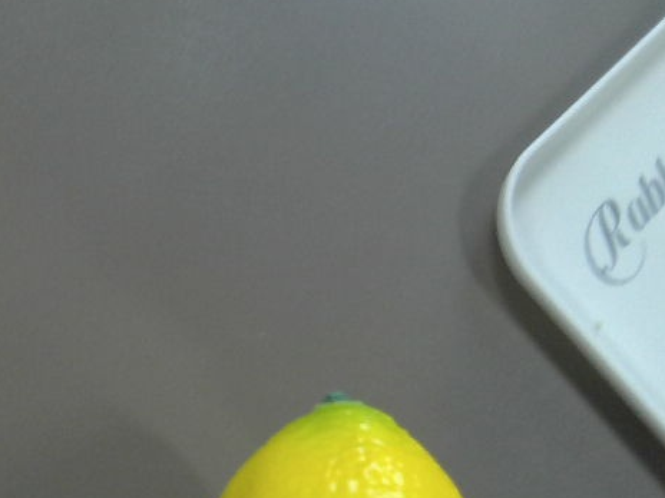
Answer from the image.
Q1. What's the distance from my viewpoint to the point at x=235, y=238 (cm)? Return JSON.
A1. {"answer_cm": 23.3}

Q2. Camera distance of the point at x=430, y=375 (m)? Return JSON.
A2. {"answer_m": 0.235}

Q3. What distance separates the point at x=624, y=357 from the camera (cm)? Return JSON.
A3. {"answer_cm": 25.1}

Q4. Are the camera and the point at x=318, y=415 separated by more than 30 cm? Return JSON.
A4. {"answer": false}

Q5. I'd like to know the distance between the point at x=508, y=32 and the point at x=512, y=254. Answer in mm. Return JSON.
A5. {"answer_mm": 99}

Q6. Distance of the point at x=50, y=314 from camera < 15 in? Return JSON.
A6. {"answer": true}

